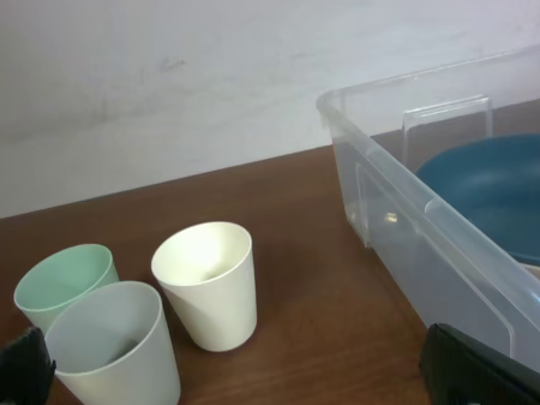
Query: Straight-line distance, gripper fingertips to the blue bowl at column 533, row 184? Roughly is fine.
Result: 41cm
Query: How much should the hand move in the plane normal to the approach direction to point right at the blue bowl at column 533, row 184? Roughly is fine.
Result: 29cm right and 7cm down
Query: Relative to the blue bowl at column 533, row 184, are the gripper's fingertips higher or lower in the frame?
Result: lower
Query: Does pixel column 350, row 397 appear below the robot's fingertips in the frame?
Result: yes
